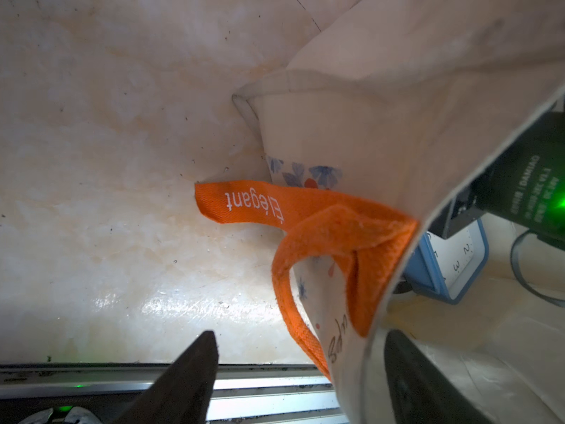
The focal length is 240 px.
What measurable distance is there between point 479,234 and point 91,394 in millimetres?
421

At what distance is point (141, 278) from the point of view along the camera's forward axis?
0.231 metres

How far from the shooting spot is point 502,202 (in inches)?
4.69

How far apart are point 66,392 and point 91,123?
0.688ft

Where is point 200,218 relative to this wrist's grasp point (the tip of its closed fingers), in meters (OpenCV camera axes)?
(-0.088, -0.044, 0.149)

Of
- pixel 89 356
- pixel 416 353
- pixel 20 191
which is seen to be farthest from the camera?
pixel 89 356

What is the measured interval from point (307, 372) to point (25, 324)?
0.270m

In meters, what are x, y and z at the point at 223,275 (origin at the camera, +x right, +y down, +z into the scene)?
(-0.061, 0.062, 0.255)

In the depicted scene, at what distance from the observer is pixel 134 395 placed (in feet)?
0.757

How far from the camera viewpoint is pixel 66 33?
204 millimetres

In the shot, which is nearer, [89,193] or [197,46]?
[89,193]

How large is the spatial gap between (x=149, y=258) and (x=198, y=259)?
42 millimetres

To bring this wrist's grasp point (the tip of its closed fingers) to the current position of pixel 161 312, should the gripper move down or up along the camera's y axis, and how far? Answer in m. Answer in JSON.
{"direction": "down", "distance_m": 0.040}

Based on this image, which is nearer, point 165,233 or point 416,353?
point 416,353

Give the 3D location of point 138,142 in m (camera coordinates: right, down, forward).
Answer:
(-0.128, -0.058, 0.224)

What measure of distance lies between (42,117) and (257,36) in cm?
20.0

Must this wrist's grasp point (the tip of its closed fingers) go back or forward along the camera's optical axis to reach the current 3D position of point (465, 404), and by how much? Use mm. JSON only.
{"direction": "back", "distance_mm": 39}

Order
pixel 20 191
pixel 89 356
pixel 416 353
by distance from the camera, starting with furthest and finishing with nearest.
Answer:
1. pixel 89 356
2. pixel 20 191
3. pixel 416 353

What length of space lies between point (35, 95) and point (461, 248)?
1.404 ft

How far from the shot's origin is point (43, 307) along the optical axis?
20.9 centimetres

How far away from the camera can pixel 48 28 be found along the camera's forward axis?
200mm

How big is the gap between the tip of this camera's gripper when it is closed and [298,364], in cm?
23.2

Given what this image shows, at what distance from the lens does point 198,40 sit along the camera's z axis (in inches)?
9.27

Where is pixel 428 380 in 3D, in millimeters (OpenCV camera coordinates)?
(41, 44, 64)

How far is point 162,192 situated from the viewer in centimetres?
23.2

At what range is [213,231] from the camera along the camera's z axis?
24.9 centimetres

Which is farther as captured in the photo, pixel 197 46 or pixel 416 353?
pixel 197 46
